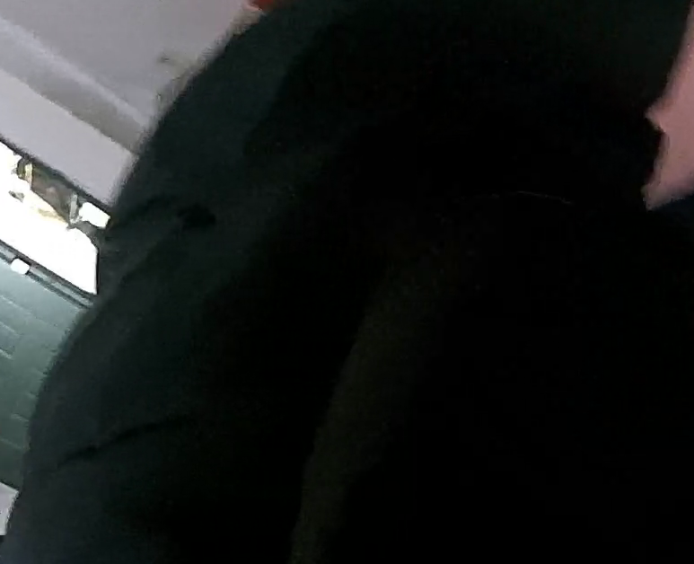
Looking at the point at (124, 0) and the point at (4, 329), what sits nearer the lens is the point at (124, 0).
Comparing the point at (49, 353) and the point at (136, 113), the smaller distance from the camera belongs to the point at (136, 113).
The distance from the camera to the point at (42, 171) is 1.4 meters.
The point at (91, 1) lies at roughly 1.3 meters from the camera.
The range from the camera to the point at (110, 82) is 1.3 meters.
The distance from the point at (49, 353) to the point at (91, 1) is 1.3 meters.
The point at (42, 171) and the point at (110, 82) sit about 0.3 meters from each other.
